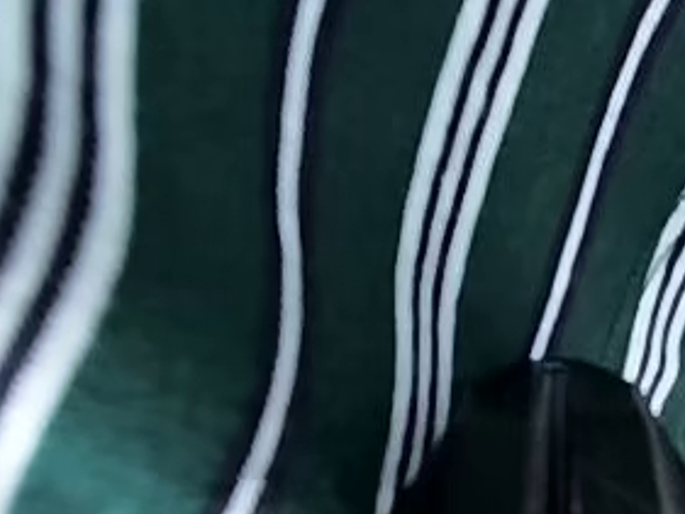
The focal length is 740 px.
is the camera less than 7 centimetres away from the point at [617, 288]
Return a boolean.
false
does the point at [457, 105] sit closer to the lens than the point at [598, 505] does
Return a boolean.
false
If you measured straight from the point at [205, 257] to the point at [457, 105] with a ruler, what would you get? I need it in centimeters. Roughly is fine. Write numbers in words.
three centimetres
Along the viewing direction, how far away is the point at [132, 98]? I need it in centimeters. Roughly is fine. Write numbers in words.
seven centimetres
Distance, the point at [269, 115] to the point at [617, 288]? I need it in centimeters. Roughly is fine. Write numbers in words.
five centimetres
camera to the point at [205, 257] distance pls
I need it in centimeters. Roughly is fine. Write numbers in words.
eight centimetres
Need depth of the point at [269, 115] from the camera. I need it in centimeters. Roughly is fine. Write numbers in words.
eight centimetres
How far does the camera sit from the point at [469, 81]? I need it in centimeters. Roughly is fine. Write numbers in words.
eight centimetres
